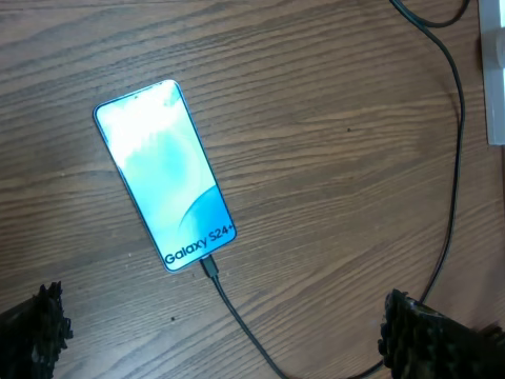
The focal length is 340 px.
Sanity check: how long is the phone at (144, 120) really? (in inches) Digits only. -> 6.2
